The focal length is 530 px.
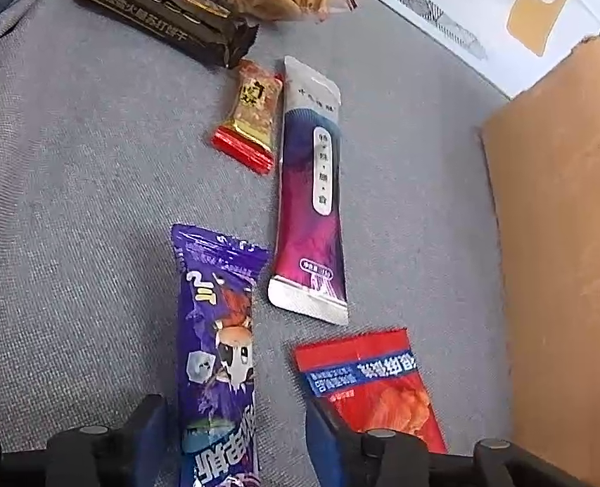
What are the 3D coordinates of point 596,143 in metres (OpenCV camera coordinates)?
(0.186, -0.064, 0.284)

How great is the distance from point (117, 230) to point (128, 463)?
4.36 inches

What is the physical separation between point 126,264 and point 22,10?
0.14 metres

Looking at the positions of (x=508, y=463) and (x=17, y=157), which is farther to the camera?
(x=17, y=157)

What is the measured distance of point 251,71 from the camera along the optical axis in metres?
0.26

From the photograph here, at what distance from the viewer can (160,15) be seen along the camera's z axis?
243mm

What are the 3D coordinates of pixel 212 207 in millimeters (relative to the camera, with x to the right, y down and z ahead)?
(-36, -15, 214)

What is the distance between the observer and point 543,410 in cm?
25.0

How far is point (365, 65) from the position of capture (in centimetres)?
34.7

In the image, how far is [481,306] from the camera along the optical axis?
0.954ft

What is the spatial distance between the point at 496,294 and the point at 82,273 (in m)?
0.24

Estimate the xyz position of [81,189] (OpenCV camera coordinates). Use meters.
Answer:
(-0.082, -0.021, 0.185)

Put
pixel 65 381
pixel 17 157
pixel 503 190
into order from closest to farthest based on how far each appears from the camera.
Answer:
pixel 65 381 → pixel 17 157 → pixel 503 190

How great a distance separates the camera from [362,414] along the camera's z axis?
19.6cm

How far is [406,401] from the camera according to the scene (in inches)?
8.31

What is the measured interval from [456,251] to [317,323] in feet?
0.41

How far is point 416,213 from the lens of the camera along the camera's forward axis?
294mm

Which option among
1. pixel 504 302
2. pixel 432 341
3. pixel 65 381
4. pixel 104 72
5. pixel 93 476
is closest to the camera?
pixel 93 476

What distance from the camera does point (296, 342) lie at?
7.99 inches

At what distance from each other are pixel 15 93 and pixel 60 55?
36 millimetres

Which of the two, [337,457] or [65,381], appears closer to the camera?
[337,457]

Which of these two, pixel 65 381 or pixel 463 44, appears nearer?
pixel 65 381

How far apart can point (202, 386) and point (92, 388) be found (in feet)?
0.12
